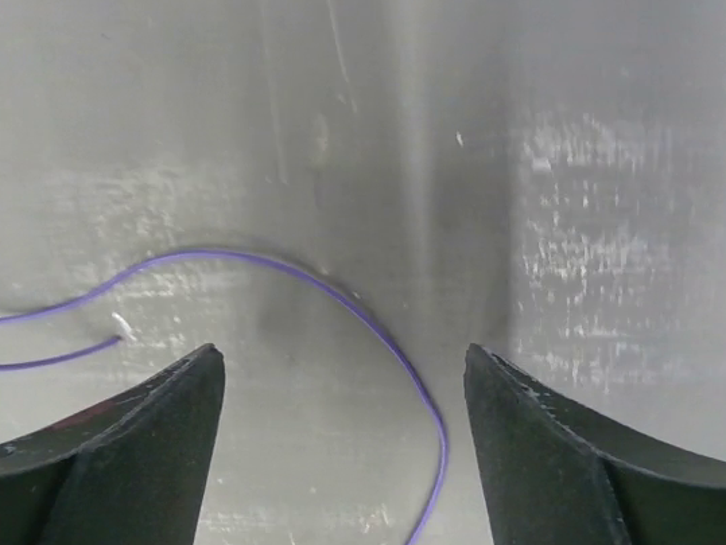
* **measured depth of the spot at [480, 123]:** 13.9 cm
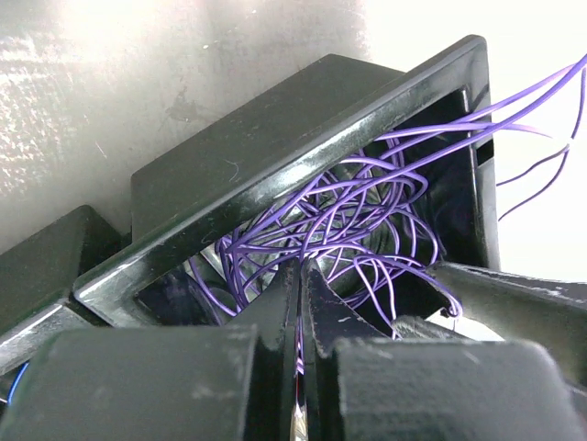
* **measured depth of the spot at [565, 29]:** 20.2 cm
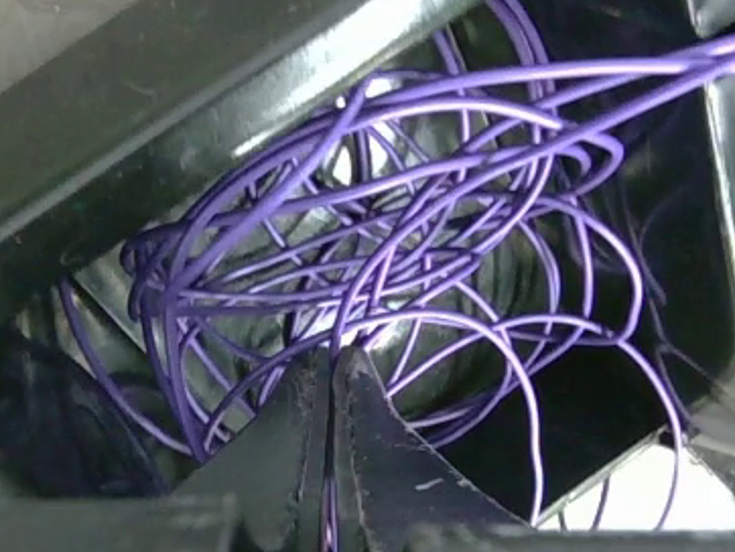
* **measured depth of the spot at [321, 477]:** 8.9 cm
